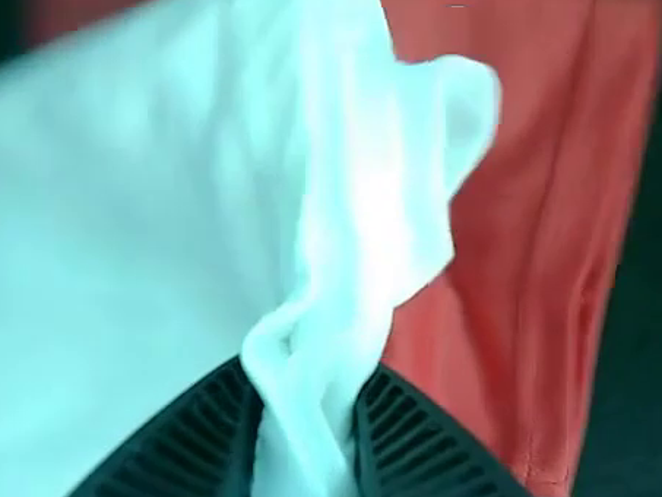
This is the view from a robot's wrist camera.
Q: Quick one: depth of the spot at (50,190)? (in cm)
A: about 20.2 centimeters
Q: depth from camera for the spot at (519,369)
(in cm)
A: about 21.6 centimeters
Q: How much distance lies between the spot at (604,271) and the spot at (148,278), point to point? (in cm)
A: about 14.8 centimeters
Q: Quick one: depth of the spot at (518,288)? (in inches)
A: about 8.6 inches
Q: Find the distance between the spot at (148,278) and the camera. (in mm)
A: about 195 millimeters
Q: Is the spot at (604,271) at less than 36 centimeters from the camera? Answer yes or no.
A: yes
